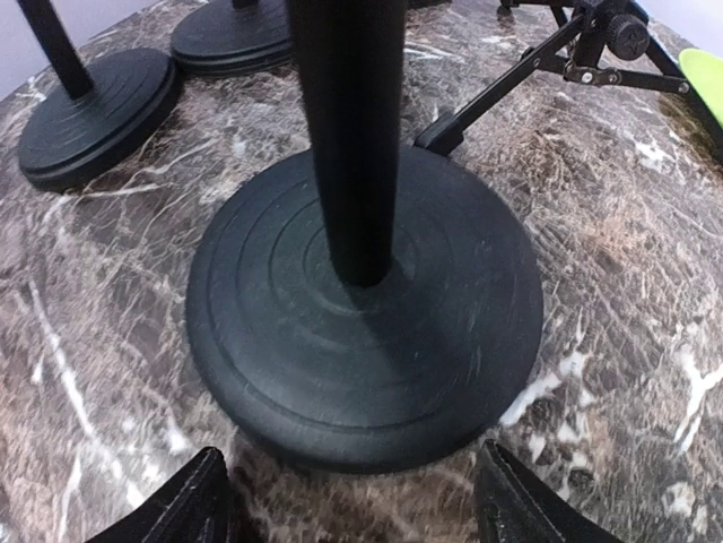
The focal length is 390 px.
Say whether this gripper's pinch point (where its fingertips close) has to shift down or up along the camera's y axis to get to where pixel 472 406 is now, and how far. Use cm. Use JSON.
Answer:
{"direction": "up", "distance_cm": 1.8}

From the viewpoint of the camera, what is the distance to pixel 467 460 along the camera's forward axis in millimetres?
98

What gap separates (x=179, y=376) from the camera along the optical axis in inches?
4.48

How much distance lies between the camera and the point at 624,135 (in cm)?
15.7

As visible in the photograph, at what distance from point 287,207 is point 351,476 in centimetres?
8.1

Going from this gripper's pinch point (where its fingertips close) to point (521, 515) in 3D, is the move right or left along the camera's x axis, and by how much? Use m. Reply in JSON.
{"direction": "right", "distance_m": 0.037}

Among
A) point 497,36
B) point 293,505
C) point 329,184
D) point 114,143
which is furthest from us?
point 497,36

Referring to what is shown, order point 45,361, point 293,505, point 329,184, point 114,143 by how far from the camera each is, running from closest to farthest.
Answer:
1. point 329,184
2. point 293,505
3. point 45,361
4. point 114,143

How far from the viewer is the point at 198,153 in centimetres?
16.1

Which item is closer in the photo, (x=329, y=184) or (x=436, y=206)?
(x=329, y=184)

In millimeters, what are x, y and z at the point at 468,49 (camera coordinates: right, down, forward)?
(68, -129, 193)

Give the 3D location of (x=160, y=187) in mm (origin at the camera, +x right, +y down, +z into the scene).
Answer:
(-83, -37, 153)

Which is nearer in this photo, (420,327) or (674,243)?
(420,327)

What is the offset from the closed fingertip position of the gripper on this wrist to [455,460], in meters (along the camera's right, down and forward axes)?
(0.029, 0.001, 0.005)

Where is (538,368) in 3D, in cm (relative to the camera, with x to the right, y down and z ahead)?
(5.9, 3.0, 10.9)

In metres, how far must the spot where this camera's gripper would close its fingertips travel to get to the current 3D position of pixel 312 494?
0.015

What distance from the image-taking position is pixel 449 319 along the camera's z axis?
0.316 ft

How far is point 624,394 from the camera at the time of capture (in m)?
0.102

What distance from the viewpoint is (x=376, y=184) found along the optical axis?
0.226ft

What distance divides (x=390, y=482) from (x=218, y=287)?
73 mm

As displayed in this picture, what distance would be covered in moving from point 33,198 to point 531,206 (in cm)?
24.6

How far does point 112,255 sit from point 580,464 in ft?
0.607

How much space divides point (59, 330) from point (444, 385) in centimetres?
14.3

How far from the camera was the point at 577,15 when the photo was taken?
0.401 ft

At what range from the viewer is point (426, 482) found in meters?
0.096

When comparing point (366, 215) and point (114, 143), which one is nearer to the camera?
point (366, 215)

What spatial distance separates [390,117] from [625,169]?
0.153 metres
